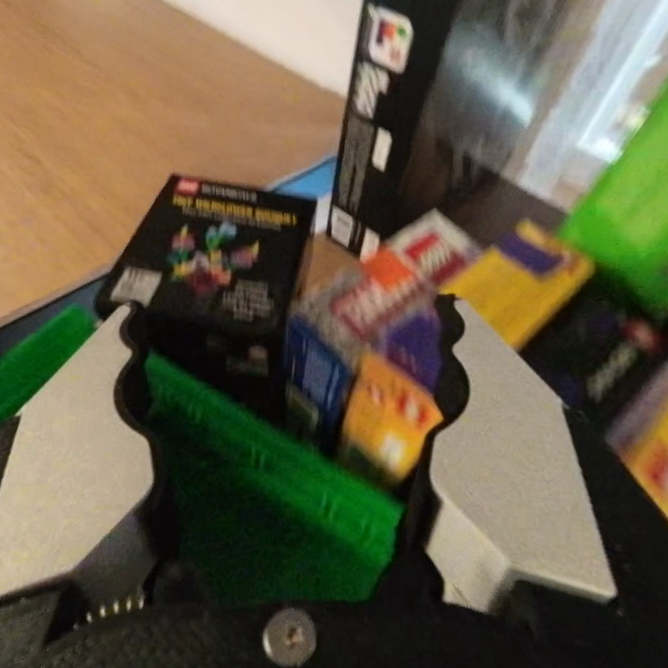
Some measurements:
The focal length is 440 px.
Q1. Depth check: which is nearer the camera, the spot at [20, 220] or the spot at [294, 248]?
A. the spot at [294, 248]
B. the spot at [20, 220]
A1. A.

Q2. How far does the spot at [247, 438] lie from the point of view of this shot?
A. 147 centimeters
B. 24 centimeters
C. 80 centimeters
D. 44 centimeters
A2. B.

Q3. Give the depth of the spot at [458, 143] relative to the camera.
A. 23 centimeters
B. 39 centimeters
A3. B.

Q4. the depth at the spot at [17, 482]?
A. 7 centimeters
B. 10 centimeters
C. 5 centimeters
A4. A.

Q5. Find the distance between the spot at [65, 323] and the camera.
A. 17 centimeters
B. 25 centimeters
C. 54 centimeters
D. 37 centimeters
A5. B.

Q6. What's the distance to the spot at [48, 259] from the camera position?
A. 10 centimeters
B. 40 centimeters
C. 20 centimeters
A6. B.

